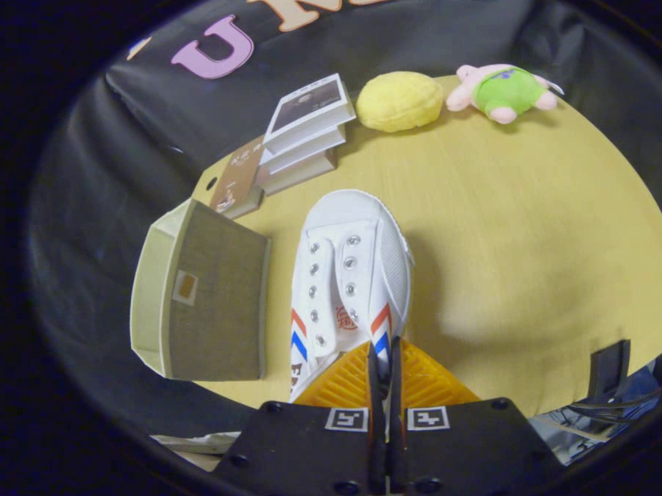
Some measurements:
depth from camera for the pink-and-green plush toy at x=505, y=92
(Unit: millimeters) Reply in plain English.
The photo places the pink-and-green plush toy at x=505, y=92 at a depth of 224 mm.
whats closer to the camera the table at x=536, y=220 or the beige storage box at x=205, y=301
Reply in plain English.
Between the table at x=536, y=220 and the beige storage box at x=205, y=301, the one closer to the camera is the table.
So how far is the brown booklet at x=238, y=176 from the pink-and-green plush toy at x=505, y=92? (Unit: millimeters) Reply in plain English.
Taking depth into account, the brown booklet at x=238, y=176 and the pink-and-green plush toy at x=505, y=92 are 587 mm apart.
Can you tell how far the yellow plush at x=400, y=100 is from the camera? (Unit: millimeters) Reply in plain English.
In camera coordinates, the yellow plush at x=400, y=100 has a depth of 316 mm.
I want to know how far the brown booklet at x=238, y=176 is from the camera. (Unit: millimeters) Reply in plain English.
The distance between the lens and the brown booklet at x=238, y=176 is 543 mm.
So how far away from us is point x=248, y=148 in this picture? (Unit: millimeters) Reply in plain English.
From the lens, point x=248, y=148 is about 615 mm away.
Estimate how far the beige storage box at x=205, y=301 lies from point x=390, y=342 in the physical scene. (Unit: millimeters) Reply in plain English.
distance from point x=390, y=342 to the beige storage box at x=205, y=301 is roughly 256 mm
Is point x=223, y=331 further back in the scene than point x=329, y=160?
No
